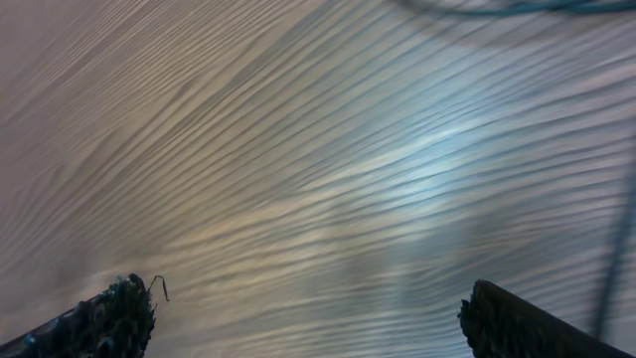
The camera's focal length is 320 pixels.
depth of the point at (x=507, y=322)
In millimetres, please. 78 mm
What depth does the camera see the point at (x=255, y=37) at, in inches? 9.3 in
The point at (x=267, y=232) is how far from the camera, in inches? 9.0 in
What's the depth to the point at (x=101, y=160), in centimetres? 29.7 cm
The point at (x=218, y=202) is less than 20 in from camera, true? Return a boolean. true
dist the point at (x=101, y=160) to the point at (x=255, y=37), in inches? 7.4 in
